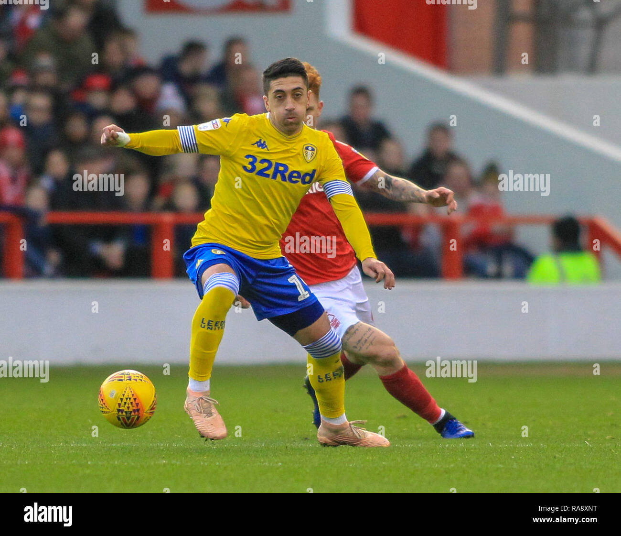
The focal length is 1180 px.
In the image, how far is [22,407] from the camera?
8.91 m

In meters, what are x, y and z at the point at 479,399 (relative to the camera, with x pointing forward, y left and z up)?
(9.73, -1.39, -1.09)

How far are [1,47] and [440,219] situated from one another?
567 centimetres

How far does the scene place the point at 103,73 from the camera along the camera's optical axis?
14.2 m

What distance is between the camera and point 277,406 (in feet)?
30.1

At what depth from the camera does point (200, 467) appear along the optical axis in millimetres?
5750

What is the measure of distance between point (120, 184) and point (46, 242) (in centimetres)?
105

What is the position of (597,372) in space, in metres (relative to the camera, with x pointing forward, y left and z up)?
(12.33, -2.99, -1.09)

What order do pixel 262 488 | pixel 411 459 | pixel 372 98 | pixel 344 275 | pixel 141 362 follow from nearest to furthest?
pixel 262 488 < pixel 411 459 < pixel 344 275 < pixel 141 362 < pixel 372 98

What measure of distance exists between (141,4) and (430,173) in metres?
5.21

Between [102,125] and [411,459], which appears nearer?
[411,459]

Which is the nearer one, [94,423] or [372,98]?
[94,423]

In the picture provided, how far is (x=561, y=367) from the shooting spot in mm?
12758

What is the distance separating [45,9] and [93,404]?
7.22 metres

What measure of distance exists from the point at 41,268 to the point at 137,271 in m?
1.00

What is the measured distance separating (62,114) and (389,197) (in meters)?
7.33

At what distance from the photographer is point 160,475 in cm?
549

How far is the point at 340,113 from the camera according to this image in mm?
15805

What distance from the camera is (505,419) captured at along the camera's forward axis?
8.35 metres

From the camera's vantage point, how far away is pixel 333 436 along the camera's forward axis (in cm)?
677

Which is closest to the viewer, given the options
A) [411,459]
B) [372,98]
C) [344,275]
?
[411,459]

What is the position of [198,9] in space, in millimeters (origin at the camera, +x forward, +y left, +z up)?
(16578, 1564, 3624)

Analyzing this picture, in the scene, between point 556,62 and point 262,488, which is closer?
point 262,488
